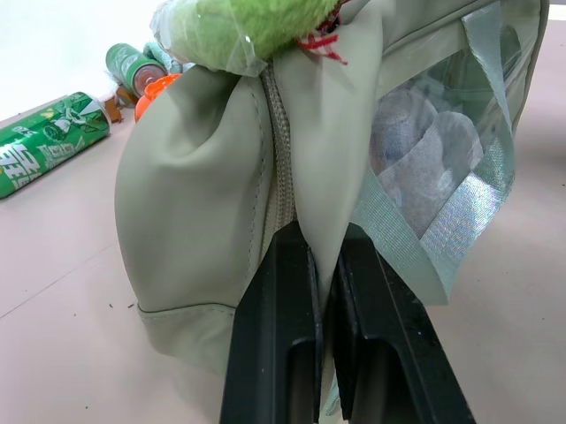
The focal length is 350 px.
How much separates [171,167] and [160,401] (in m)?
0.14

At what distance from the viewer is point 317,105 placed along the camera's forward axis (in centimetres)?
8.0

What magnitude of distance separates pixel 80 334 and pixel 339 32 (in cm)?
22.6

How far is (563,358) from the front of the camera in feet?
0.53

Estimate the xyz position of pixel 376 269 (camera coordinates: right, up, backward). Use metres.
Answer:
(0.018, -0.011, -0.068)

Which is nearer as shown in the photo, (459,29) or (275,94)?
(275,94)

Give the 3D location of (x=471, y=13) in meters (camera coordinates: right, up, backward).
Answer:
(0.077, 0.082, -0.141)

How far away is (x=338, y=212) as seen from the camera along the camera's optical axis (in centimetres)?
7.4

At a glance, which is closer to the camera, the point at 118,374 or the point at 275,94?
the point at 275,94

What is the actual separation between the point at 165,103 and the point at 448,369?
0.09m

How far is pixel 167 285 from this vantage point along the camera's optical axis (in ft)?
0.36

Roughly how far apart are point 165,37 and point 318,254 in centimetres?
7.0

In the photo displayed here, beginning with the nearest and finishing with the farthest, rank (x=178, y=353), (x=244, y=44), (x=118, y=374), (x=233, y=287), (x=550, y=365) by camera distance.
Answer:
(x=244, y=44) → (x=233, y=287) → (x=178, y=353) → (x=550, y=365) → (x=118, y=374)

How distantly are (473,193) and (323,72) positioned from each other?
13.9 cm

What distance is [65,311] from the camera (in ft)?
0.75

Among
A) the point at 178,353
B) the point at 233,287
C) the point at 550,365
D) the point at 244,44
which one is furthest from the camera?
the point at 550,365

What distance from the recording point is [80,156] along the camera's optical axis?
14.98 inches

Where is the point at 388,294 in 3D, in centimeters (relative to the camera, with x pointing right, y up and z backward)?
(2.0, -1.5, -6.4)

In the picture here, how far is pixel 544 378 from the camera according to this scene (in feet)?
0.51

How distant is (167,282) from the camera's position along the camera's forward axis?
0.359 feet

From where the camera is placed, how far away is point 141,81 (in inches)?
17.23

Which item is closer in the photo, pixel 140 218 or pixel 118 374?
pixel 140 218

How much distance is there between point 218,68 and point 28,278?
254 millimetres
